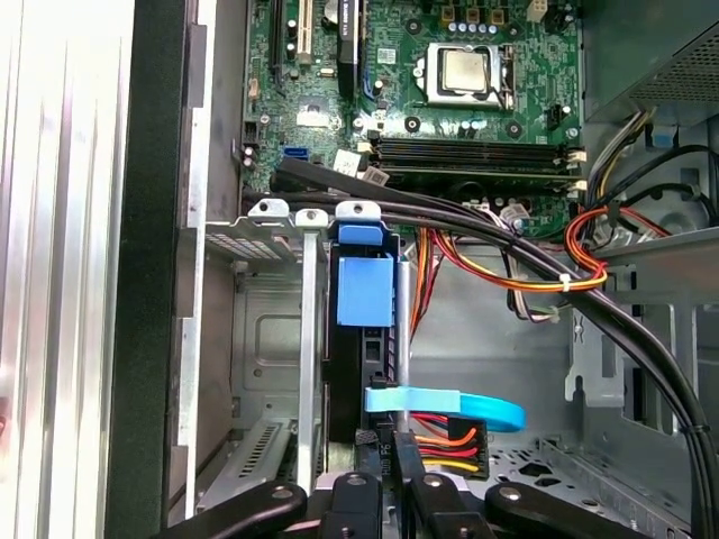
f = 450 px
I'd like to know the distance between pixel column 436, row 184 and the disk near column 362, row 338. Answer in a sentence.
I'd say 6.3 inches.
Which has the larger depth value, the disk near column 362, row 338 or pixel column 214, row 307? Tell me briefly.
Pixel column 214, row 307.
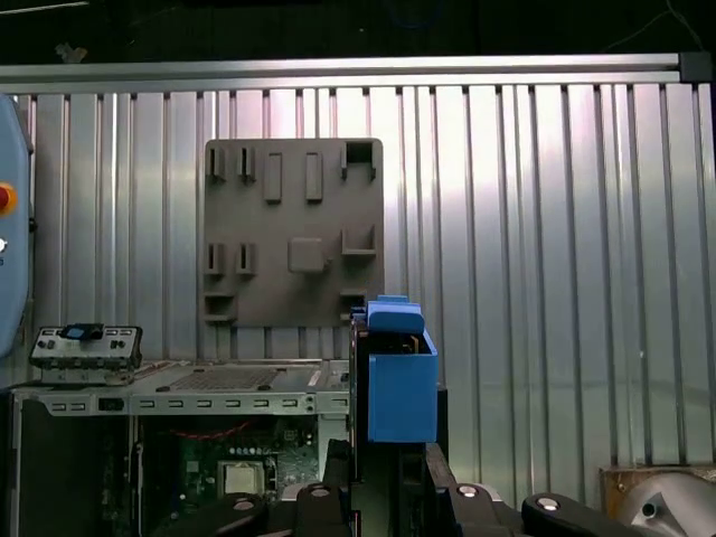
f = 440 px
I'd like to know the distance between the disk near column 397, row 382 and pixel column 43, row 369. Answer in a sentence.
I'd say 15.4 inches.
Which has the larger depth value, the disk near column 397, row 382 or pixel column 425, row 16? Tell me briefly.
Pixel column 425, row 16.
